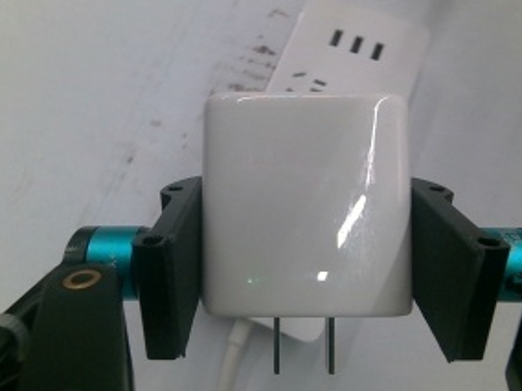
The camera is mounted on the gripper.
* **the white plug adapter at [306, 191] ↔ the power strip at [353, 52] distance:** 19.4 centimetres.
